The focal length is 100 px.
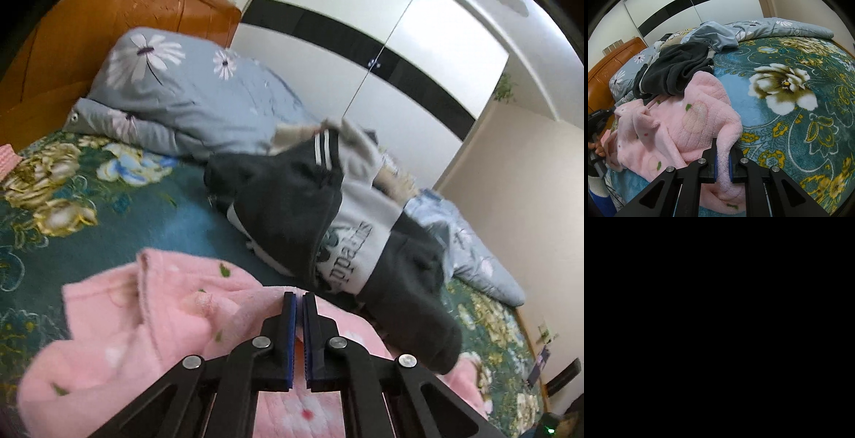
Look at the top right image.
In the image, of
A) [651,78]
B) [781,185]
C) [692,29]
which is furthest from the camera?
[692,29]

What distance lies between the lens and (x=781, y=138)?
0.409 feet

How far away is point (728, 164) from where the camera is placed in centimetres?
8.8

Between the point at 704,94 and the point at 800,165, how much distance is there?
16.5 cm

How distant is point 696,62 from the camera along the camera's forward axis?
0.770 ft

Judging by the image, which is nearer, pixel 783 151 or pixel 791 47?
pixel 783 151

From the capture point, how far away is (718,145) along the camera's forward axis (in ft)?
0.325

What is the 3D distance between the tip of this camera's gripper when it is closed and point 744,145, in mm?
34

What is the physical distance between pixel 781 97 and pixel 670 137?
0.193 metres

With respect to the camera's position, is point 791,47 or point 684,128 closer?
point 684,128

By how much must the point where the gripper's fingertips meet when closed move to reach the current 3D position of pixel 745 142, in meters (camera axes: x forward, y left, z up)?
(0.012, -0.034, -0.003)

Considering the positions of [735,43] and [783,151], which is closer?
[783,151]

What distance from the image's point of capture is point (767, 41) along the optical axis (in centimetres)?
32.8

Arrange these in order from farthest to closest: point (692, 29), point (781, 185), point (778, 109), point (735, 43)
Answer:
point (692, 29), point (735, 43), point (778, 109), point (781, 185)

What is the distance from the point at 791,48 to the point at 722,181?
0.431 m

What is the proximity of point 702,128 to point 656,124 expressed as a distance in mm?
89

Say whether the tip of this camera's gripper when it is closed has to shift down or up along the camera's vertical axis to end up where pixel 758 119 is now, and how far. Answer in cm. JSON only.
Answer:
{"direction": "up", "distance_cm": 2.9}

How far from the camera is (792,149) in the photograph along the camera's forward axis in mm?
110

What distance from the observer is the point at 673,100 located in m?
0.225

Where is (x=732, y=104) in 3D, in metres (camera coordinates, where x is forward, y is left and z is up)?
(0.189, -0.022, 0.019)

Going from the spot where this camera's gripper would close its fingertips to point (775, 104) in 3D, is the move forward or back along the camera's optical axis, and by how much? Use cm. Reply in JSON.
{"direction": "forward", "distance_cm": 2.8}

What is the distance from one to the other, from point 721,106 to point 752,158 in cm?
8.0

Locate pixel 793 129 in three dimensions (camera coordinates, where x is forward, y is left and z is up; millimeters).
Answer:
(123, -107, -22)

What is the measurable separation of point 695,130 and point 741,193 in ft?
0.294

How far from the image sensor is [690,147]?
0.124m

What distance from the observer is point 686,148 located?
0.125 metres

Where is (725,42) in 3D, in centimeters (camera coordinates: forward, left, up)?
(32.0, -1.7, 27.5)
